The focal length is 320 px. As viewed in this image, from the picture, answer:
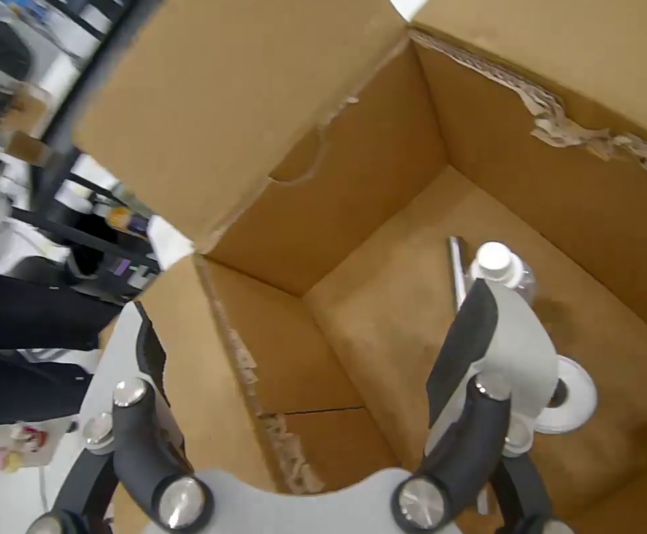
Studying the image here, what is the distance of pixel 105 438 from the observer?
7.7cm

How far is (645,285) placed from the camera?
8.02 inches

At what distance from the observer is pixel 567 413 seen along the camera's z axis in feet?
0.73

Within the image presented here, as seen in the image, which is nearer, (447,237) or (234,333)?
(234,333)

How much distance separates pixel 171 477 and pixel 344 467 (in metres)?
0.20

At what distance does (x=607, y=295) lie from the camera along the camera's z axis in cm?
25.1

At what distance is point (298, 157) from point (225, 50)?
9.0 cm

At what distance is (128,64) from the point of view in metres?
0.22

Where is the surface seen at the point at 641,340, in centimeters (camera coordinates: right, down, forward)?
(23.9, 5.6, 23.2)

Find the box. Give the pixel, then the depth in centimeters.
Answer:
(367, 184), 30.9 centimeters

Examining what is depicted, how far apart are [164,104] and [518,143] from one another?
251mm

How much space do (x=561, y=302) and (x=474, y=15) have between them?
0.740 ft

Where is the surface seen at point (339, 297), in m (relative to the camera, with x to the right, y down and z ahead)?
(0.017, 0.037, 0.364)

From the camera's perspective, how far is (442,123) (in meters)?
0.28

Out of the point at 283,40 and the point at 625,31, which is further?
the point at 283,40

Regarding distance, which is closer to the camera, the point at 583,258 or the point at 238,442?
the point at 238,442

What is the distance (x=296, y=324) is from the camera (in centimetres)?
32.7

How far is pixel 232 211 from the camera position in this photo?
26.7 centimetres
